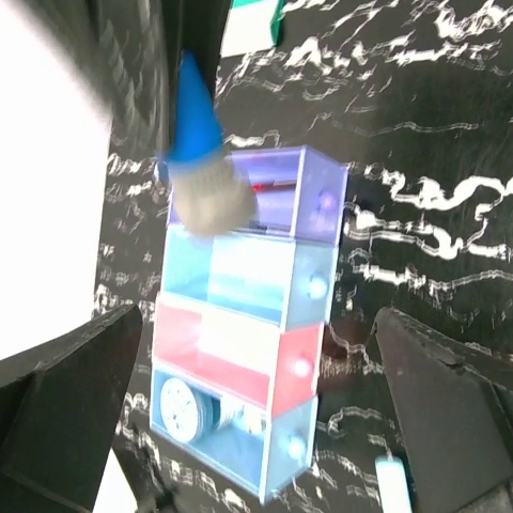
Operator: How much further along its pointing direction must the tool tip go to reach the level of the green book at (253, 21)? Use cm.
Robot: 41.5 cm in the pointing direction.
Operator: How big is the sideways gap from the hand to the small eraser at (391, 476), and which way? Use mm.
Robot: Roughly 109 mm to the right.
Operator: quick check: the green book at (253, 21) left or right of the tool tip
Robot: Easy: left.
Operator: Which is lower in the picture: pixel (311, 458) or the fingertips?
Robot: Pixel (311, 458) is lower in the picture.
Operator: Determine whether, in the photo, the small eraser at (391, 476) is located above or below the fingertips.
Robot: In the photo, the small eraser at (391, 476) is below the fingertips.
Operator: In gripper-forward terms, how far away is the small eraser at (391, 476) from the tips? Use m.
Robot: Looks like 0.005 m.
